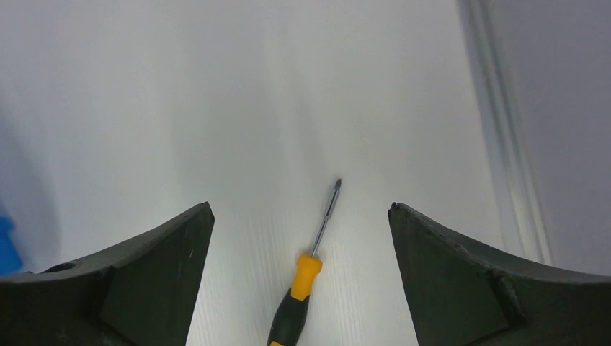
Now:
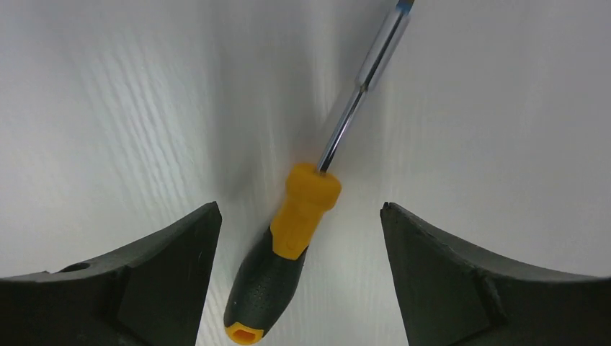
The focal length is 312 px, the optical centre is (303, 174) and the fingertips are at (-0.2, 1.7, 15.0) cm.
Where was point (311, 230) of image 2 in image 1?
[310, 283]
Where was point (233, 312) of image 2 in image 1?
[271, 337]
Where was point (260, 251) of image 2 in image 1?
[285, 301]
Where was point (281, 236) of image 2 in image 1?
[294, 288]
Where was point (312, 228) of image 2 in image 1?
[310, 282]
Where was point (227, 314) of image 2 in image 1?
[268, 340]
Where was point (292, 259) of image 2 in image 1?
[301, 300]
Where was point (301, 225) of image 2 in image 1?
[304, 280]
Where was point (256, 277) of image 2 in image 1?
[283, 314]
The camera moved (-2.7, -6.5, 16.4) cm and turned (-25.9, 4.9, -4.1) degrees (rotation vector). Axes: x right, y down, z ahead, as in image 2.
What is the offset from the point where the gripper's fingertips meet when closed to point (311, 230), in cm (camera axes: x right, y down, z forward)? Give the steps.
Same point in image 1: (310, 283)
Lens distortion: small
Without the rotation = (310, 283) rotated by (25.9, -4.9, 4.1) degrees = (281, 137)
Shift in y = 137 - 230 = -93 px
Pixels from centre = 137 - 174 = -37 px
Depth = (focal length × move down - pixels from centre × move ahead) / shift = (312 × (-6.5) - (-37) × 16.4) / (-93) = (-2028 - (-606.8)) / (-93) = -1421.2 / (-93) = 15.3 cm
Right of the camera = (x - centre x) × depth / focal length = (311 - 303) × 15.3 / 312 = 0.4 cm
Down from the camera = (y - centre y) × depth / focal length = (230 - 174) × 15.3 / 312 = 2.7 cm
Offset = (right, down, depth) - fingertips = (0.4, 2.7, 15.3) - (-0.2, 1.7, 15.0) = (0.6, 1.0, 0.3) cm
Between the fingers? yes
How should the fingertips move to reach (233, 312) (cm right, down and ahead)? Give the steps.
Same point in image 1: (271, 337)
Lens distortion: small
Without the rotation = (271, 337) rotated by (25.9, -4.9, 4.1) degrees = (243, 181)
Shift in y = 181 - 312 = -131 px
Pixels from centre = 181 - 174 = 7 px
Depth = (focal length × move down - pixels from centre × move ahead) / shift = (312 × (-6.5) - 7 × 16.4) / (-131) = (-2028 - 114.8) / (-131) = -2142.8 / (-131) = 16.4 cm
Right of the camera = (x - centre x) × depth / focal length = (233 - 303) × 16.4 / 312 = -3.7 cm
Down from the camera = (y - centre y) × depth / focal length = (312 - 174) × 16.4 / 312 = 7.3 cm
Offset = (right, down, depth) - fingertips = (-3.7, 7.3, 16.4) - (-0.2, 1.7, 15.0) = (-3.5, 5.6, 1.4) cm
Between the fingers? no
